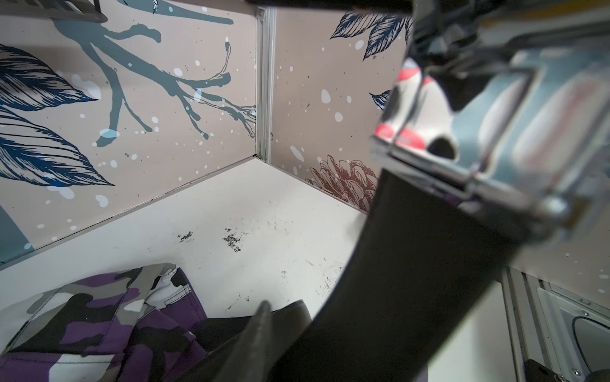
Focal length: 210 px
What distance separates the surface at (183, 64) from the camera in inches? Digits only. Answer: 19.2
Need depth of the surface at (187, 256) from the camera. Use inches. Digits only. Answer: 15.7
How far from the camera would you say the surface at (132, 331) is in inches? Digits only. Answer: 9.5
